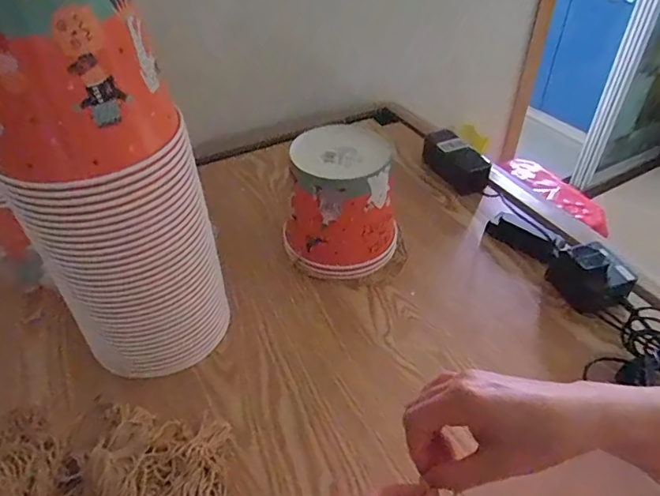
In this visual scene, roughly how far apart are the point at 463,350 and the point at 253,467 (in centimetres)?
27.3

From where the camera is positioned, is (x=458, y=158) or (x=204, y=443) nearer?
(x=204, y=443)

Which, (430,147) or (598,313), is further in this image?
(430,147)

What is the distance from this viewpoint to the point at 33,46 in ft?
1.052

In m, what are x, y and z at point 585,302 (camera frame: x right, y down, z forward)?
(0.322, 0.069, 0.616)

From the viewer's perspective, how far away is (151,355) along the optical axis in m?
0.543

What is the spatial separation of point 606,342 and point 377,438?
302 mm

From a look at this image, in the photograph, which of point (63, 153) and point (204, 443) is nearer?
point (63, 153)

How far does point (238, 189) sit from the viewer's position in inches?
32.18

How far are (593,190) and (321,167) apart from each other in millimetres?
2226

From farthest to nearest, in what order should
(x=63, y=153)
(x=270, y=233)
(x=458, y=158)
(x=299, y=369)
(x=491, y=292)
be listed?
(x=458, y=158) > (x=270, y=233) > (x=491, y=292) > (x=299, y=369) > (x=63, y=153)

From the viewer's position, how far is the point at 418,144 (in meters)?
0.882

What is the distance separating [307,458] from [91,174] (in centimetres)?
33.0

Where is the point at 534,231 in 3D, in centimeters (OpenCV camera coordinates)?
(29.3, -2.4, 69.8)

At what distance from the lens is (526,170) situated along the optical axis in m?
1.156

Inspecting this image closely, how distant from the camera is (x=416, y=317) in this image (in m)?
0.618

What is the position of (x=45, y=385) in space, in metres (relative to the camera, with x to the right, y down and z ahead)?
(-0.317, 0.154, 0.545)

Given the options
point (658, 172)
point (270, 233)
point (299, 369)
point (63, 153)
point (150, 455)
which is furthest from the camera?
point (658, 172)

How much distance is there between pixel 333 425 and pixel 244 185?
45.4cm

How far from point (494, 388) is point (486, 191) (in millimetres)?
530

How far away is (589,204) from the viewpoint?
1.060 metres

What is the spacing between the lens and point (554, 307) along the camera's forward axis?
62.3 cm

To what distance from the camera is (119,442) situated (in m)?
0.462
